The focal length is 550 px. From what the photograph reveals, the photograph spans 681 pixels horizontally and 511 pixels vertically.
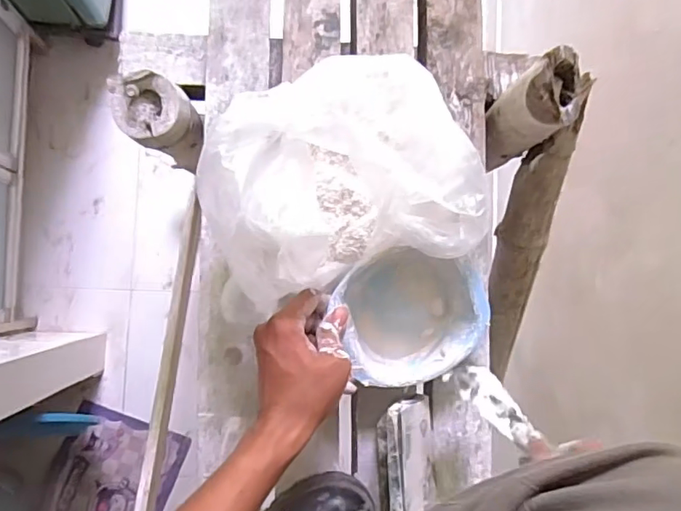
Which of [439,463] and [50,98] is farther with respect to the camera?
[50,98]

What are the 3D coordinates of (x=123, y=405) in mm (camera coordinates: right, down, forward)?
(-599, 414, 1529)

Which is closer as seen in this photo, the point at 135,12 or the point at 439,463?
the point at 439,463

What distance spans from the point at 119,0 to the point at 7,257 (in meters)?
0.72

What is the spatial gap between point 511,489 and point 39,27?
155.3cm

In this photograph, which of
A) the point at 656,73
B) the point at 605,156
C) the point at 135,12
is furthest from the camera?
the point at 135,12

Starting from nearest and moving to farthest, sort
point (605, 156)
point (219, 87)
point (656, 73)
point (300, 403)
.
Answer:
point (300, 403)
point (219, 87)
point (656, 73)
point (605, 156)

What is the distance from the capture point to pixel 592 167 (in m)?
1.09

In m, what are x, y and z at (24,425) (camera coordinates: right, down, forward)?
(-0.772, 0.415, 1.354)

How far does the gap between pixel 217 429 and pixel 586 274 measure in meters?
0.86

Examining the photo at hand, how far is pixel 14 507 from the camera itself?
4.409ft

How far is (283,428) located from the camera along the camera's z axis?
1.407 feet

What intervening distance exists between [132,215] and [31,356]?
1.977 ft

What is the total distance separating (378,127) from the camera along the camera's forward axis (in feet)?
1.71

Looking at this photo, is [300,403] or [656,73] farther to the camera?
[656,73]

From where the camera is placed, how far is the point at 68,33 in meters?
1.42

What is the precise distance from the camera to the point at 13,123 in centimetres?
129.1

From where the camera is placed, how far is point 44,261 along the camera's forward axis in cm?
149.8

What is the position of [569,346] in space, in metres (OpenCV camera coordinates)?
(0.484, 0.192, 1.172)

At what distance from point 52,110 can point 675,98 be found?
143.0 cm

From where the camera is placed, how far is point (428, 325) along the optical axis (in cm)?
56.2

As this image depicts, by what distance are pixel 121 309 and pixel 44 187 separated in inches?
15.22

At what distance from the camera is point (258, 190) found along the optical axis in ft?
1.41
